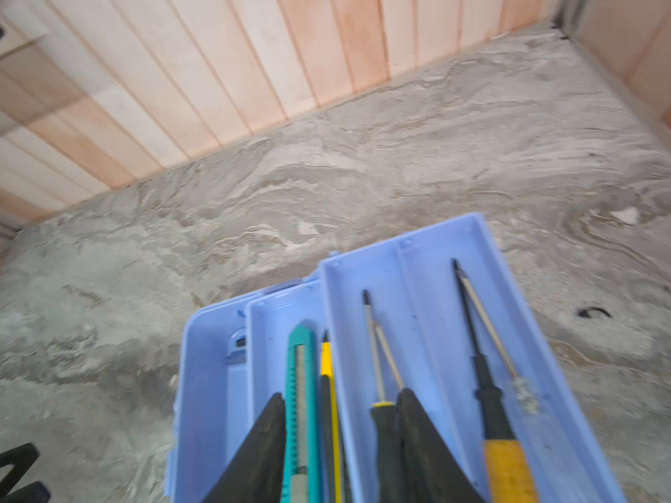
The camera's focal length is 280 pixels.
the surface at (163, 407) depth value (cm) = 35.7
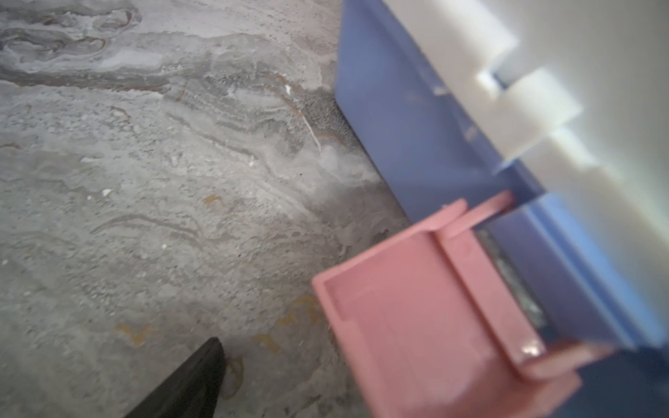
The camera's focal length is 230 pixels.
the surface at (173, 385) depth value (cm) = 7.0
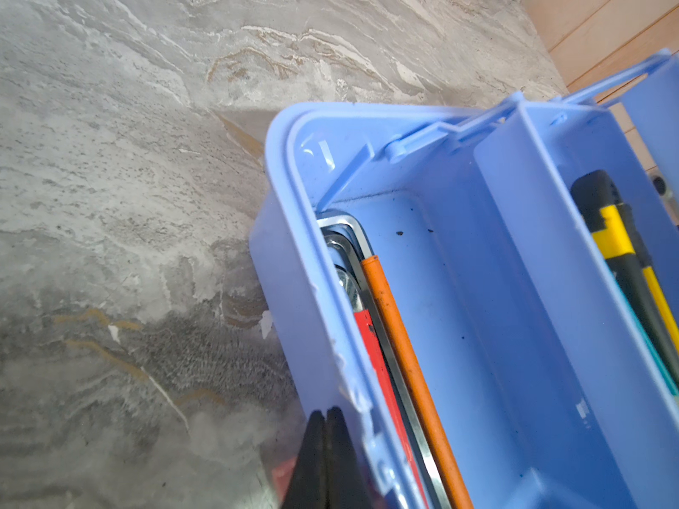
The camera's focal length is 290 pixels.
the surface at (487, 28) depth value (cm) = 41.8
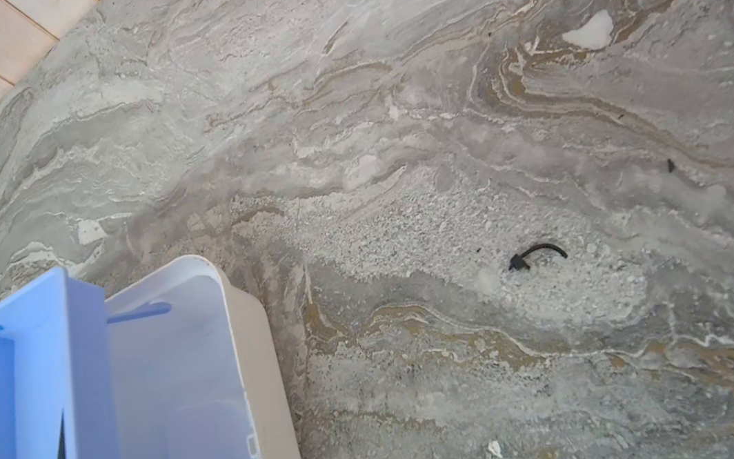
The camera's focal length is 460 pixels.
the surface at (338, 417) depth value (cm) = 23.8
